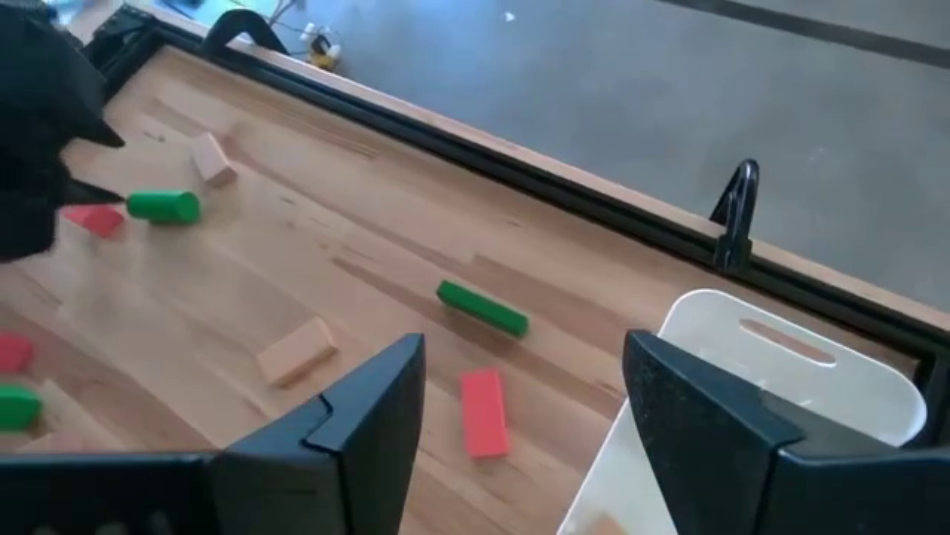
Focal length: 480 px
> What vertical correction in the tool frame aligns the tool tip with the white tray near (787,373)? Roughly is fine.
On the wrist cam picture, the white tray is away from where the fingers aim, vertically, by 5 in down.
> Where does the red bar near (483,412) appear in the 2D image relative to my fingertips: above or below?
The red bar near (483,412) appears below the fingertips in the 2D image.
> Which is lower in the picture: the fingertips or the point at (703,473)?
In the picture, the point at (703,473) appears lower than the fingertips.
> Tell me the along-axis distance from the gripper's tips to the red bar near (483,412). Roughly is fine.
Looking down the gripper's axis, the fingertips are behind the red bar near (483,412) by 8 in.
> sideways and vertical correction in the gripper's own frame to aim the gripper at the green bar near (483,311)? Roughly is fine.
The alignment correction needed for the green bar near (483,311) in gripper coordinates is 1 in left and 4 in down.
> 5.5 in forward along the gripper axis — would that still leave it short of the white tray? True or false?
True.
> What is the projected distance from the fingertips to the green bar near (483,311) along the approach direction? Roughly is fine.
The green bar near (483,311) lies ahead of the gripper tips, along the gripper axis, by 10 in.
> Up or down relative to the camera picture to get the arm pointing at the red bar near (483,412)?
Judging by the wrist camera, the tool tip reaches alignment with the red bar near (483,412) by moving down.
